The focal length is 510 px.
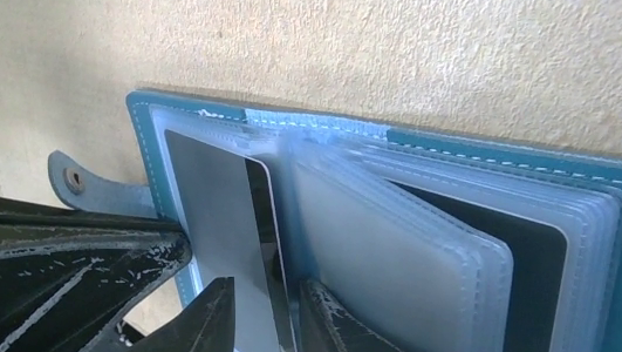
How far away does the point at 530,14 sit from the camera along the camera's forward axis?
3.58 inches

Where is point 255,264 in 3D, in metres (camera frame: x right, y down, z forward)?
(-0.017, 0.027, 0.152)

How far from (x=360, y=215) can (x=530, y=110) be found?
0.038 meters

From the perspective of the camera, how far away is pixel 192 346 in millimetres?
86

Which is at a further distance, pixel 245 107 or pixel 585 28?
pixel 245 107

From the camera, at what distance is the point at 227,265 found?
0.547 feet

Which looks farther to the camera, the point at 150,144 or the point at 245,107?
the point at 150,144

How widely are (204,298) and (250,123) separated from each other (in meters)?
0.050

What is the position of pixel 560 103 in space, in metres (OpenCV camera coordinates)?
(0.044, -0.013, 0.093)

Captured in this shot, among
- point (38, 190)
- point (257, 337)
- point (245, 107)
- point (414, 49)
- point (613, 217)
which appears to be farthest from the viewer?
point (38, 190)

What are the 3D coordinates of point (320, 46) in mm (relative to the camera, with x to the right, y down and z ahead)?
(2, -30, 121)

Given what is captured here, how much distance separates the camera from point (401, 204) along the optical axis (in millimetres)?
104

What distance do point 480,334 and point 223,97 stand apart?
0.310ft

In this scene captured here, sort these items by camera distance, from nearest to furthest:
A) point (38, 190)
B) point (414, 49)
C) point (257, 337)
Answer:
point (414, 49) < point (257, 337) < point (38, 190)

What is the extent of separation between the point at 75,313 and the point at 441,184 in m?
0.128

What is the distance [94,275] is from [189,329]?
0.268 ft

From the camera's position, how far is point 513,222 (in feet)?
0.303

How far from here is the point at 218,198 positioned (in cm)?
15.4

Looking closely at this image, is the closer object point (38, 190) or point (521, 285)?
point (521, 285)

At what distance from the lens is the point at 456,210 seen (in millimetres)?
100

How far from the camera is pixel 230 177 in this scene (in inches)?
5.65

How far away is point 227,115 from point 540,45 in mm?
84

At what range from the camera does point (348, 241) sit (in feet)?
0.382
